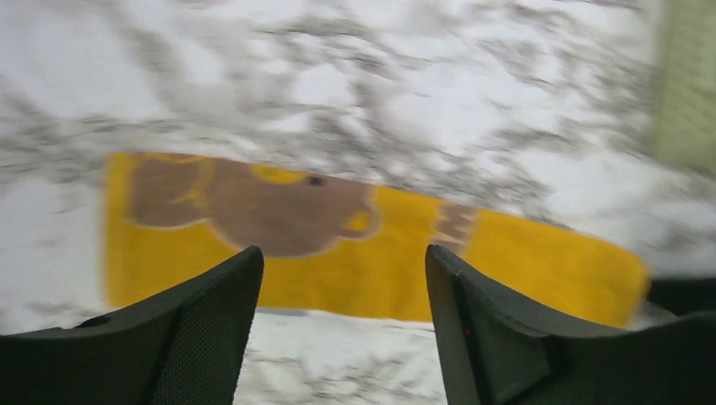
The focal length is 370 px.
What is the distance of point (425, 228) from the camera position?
0.340m

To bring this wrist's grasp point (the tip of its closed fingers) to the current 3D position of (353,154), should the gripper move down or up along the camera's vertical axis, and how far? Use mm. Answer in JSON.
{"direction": "up", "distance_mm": 65}

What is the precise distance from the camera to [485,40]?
0.350 meters

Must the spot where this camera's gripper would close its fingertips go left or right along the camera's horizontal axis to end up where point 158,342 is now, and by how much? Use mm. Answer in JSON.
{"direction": "left", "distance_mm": 32}

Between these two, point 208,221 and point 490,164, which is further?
point 490,164

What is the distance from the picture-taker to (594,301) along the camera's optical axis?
376mm

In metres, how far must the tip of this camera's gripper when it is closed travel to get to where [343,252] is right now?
0.179

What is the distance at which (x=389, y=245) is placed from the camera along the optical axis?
334 mm

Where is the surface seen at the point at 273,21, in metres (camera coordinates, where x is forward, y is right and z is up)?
(0.309, -0.075, 0.158)

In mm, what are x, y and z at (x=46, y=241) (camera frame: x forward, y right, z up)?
(281, -244, -27)

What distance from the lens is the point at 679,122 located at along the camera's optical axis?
359 millimetres

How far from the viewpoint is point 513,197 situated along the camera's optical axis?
36.2 cm

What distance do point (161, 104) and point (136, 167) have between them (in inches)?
2.16

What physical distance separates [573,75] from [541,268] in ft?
0.657

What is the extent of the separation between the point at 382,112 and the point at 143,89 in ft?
0.650

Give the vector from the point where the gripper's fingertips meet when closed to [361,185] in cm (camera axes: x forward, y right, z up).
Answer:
(18.1, 0.8, 3.8)

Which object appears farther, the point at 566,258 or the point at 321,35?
the point at 566,258

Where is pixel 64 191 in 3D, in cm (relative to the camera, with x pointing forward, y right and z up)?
(28.2, -23.1, 1.2)

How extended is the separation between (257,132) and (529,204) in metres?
0.270

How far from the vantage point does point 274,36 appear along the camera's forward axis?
0.310 m

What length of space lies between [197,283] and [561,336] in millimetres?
87

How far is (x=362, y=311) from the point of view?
33.3 centimetres

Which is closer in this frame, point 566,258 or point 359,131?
point 359,131

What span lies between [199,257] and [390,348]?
0.189m

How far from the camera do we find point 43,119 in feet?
0.909
